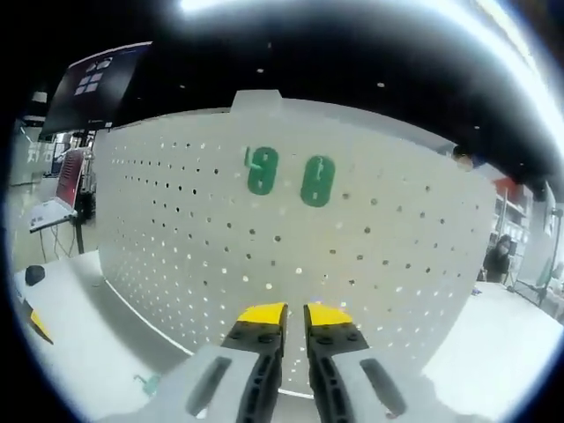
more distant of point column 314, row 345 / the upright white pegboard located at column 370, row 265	The upright white pegboard located at column 370, row 265
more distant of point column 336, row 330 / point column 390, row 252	Point column 390, row 252
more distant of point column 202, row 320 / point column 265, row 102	Point column 265, row 102
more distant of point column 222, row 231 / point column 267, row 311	Point column 222, row 231
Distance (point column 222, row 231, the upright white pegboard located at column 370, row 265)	149 millimetres
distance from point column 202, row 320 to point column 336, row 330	211 millimetres
